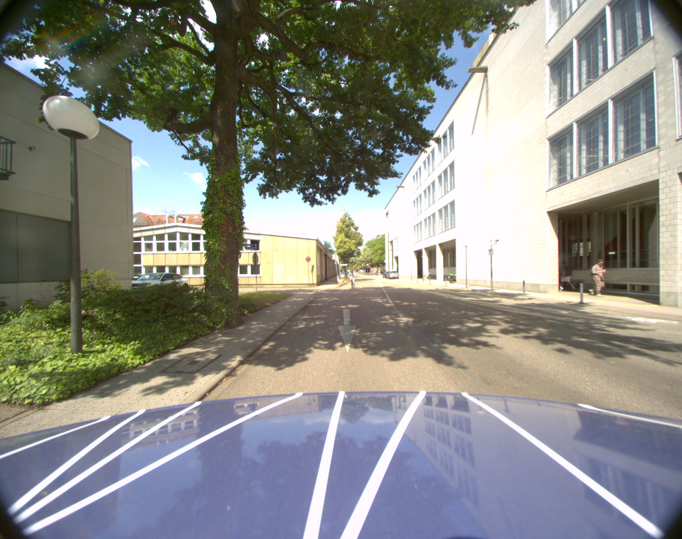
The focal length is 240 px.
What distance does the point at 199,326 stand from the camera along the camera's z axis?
5624 mm

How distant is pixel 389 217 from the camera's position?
6174 cm

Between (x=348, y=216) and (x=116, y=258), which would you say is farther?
(x=348, y=216)

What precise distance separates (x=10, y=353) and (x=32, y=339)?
76 centimetres

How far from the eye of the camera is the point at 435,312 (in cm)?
867

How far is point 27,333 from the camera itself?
167 inches

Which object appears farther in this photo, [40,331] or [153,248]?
[153,248]

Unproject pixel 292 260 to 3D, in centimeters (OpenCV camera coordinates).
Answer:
(-503, -114, 2433)

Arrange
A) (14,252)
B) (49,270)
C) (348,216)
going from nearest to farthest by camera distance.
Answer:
(14,252)
(49,270)
(348,216)

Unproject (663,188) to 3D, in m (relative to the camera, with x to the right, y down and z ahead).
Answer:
(11.68, -3.03, 8.72)

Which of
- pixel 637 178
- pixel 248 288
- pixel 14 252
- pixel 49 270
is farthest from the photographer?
pixel 248 288

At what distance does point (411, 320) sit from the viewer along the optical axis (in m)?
7.40

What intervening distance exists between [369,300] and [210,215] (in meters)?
8.58

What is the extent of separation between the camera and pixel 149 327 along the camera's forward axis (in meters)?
5.05

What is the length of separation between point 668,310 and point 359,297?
1162 centimetres

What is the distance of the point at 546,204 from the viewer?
13780 millimetres

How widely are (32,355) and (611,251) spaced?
23.0 meters

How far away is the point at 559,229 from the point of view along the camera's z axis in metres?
15.9

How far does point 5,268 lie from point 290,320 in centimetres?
890

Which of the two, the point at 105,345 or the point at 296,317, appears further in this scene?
the point at 296,317

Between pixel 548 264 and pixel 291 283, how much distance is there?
2007cm

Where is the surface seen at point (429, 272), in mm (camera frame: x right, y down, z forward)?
(12665, -19, 34741)

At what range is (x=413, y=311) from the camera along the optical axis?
8.91 m
